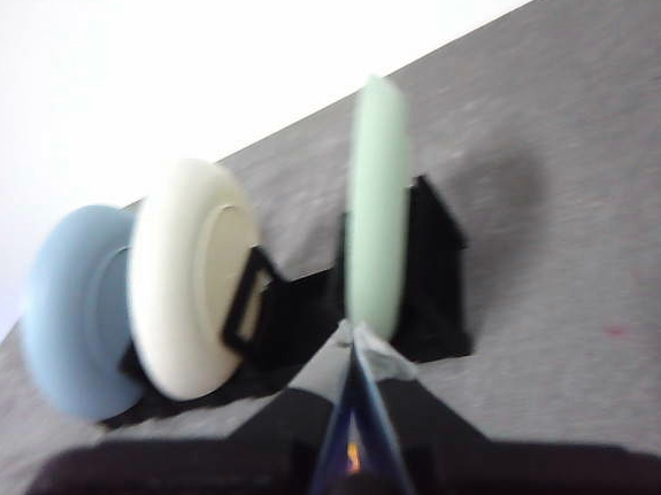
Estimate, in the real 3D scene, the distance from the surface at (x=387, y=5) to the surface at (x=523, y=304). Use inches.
19.8

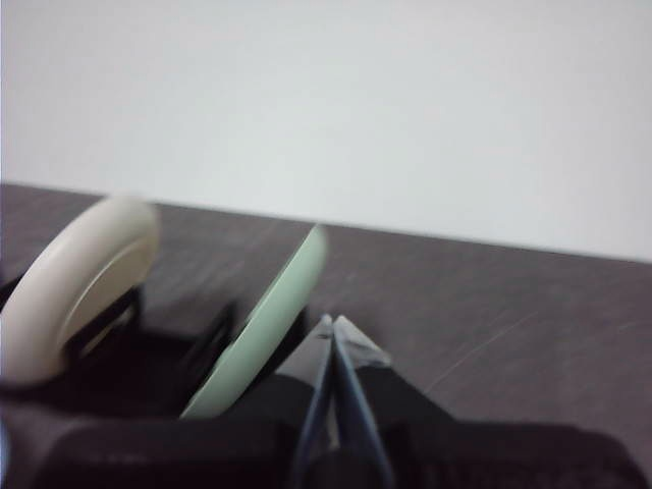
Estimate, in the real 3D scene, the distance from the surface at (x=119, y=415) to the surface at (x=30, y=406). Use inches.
3.6

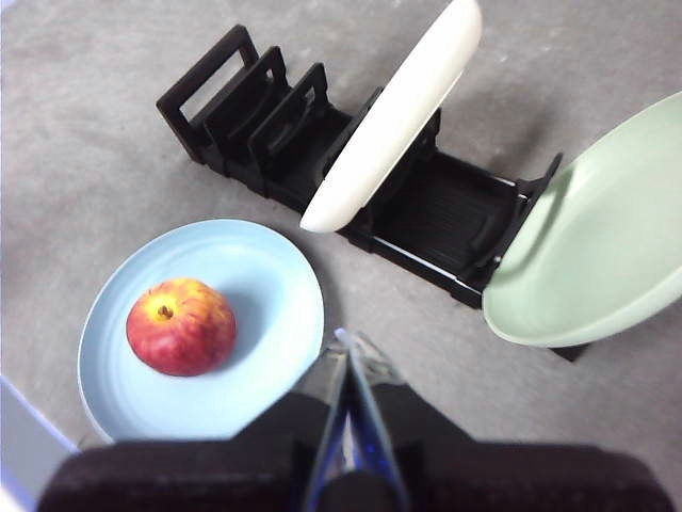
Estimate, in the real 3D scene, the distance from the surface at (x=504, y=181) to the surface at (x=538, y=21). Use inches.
9.0

